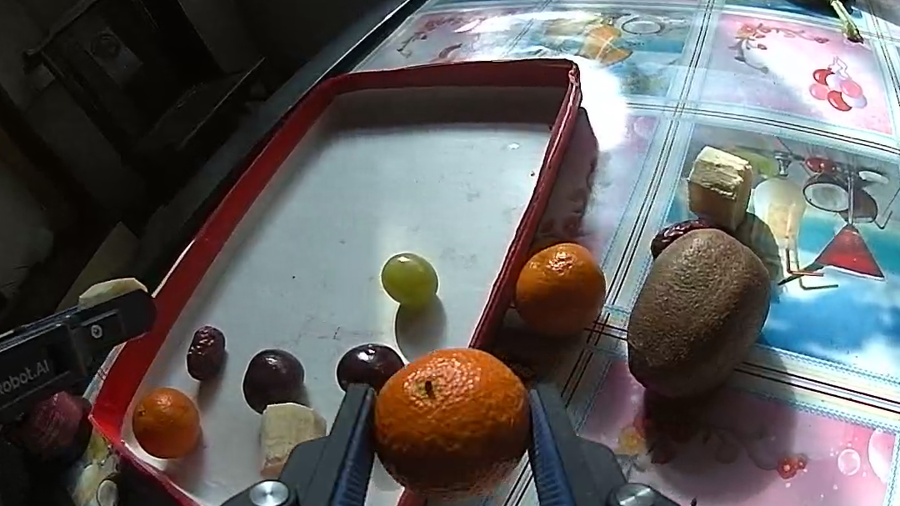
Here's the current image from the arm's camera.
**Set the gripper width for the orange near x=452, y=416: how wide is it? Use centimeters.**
3.3 cm.

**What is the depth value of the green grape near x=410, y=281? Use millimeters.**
220 mm.

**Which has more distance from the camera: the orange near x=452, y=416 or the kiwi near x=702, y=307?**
The kiwi.

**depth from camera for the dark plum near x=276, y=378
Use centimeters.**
20.6 cm.

